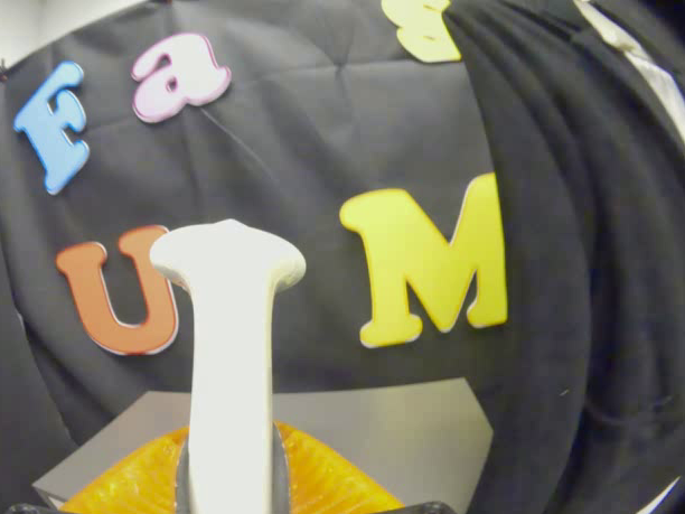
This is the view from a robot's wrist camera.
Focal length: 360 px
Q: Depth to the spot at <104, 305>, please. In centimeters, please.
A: 64.1cm
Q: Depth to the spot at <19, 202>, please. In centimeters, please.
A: 57.7cm
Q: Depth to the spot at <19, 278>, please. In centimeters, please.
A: 58.2cm
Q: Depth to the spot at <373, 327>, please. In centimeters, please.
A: 65.1cm
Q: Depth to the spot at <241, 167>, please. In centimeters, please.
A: 62.7cm
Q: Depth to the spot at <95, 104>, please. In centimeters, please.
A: 58.1cm
